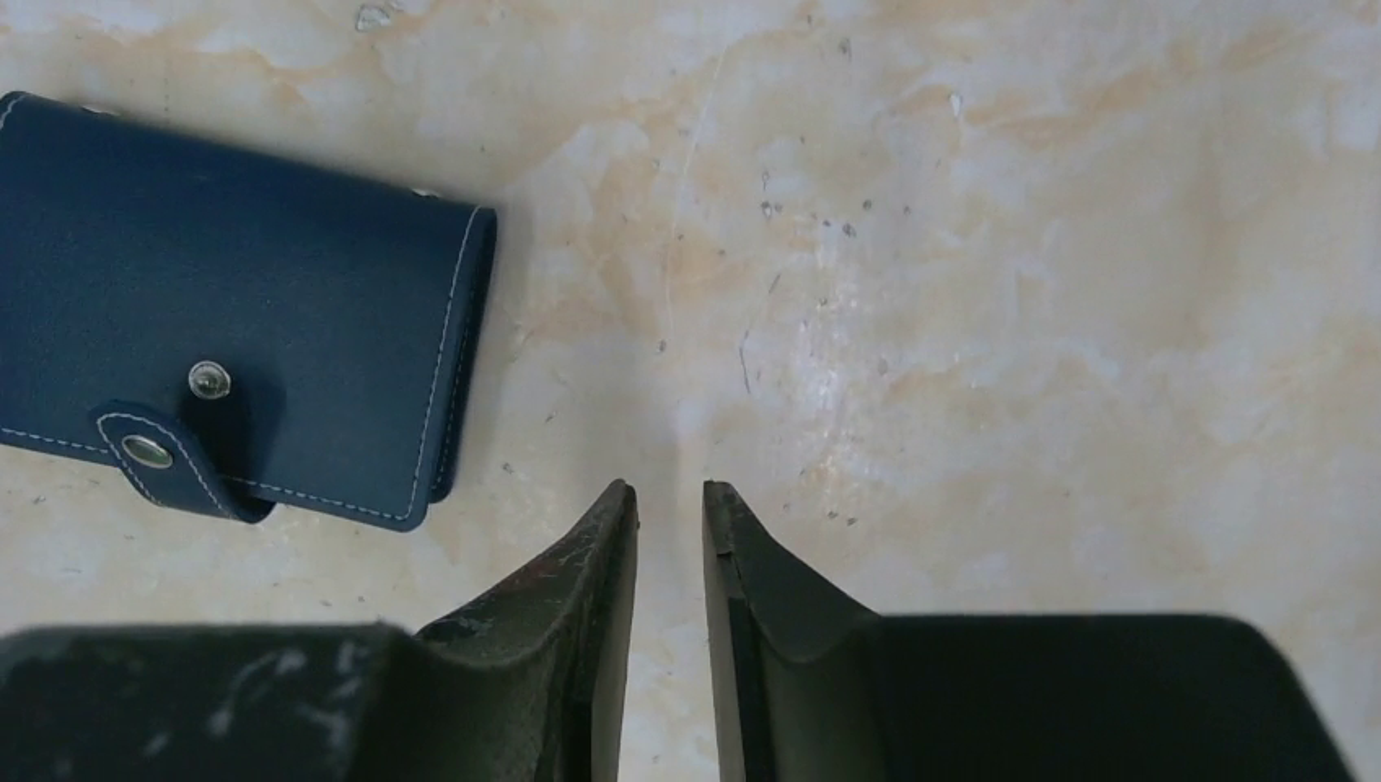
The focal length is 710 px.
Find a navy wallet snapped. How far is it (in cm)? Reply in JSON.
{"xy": [241, 289], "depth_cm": 15.3}
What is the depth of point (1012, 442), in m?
0.19
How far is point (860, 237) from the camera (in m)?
0.17
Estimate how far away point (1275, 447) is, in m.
0.19
